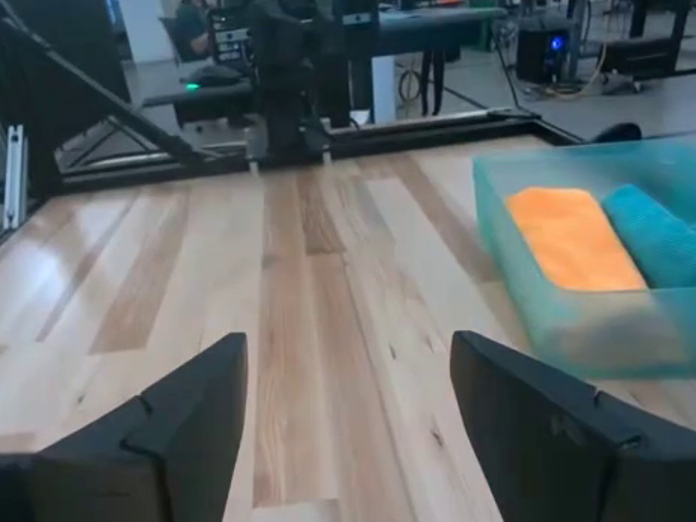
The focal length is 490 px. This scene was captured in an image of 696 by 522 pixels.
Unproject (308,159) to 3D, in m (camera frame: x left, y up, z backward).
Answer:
(0.059, 0.149, -0.717)

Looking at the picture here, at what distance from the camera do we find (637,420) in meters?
0.070

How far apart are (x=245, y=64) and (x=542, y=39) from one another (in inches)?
122.33

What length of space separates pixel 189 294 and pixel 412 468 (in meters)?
0.251

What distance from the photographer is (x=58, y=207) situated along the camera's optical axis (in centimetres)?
64.5

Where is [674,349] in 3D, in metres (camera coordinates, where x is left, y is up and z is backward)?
(-0.190, -0.052, -0.303)

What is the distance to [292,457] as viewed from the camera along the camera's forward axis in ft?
0.879

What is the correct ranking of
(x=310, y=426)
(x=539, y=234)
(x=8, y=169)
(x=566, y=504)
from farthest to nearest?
(x=8, y=169) > (x=539, y=234) > (x=310, y=426) > (x=566, y=504)

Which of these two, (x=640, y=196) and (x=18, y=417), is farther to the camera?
(x=640, y=196)

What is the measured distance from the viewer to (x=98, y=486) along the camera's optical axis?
4.1 cm

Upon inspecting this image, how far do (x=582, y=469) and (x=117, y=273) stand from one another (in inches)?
18.74

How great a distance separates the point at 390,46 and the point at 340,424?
3.448 ft

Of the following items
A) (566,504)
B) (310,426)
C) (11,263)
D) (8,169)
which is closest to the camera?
(566,504)

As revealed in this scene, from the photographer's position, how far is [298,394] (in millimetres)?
311

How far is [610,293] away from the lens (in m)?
0.288

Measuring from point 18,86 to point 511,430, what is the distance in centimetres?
76.5

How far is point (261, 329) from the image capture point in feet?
1.221

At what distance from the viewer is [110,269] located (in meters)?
0.476

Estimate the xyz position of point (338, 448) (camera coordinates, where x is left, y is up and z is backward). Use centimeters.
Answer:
(0.6, -10.5, -27.3)

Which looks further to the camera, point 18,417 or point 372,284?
point 372,284

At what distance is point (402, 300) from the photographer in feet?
1.298

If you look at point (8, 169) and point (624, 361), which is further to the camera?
point (8, 169)

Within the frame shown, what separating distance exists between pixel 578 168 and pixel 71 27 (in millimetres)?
773
